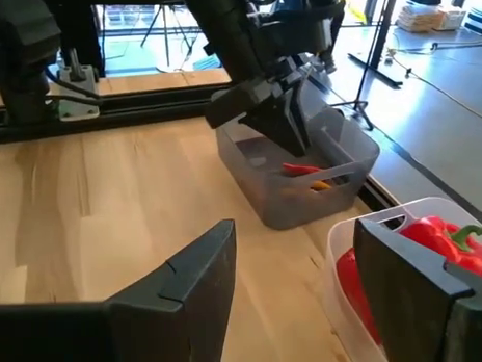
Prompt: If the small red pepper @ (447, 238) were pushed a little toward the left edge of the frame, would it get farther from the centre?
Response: No

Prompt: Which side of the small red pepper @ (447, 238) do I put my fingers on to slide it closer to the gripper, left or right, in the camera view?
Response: Right

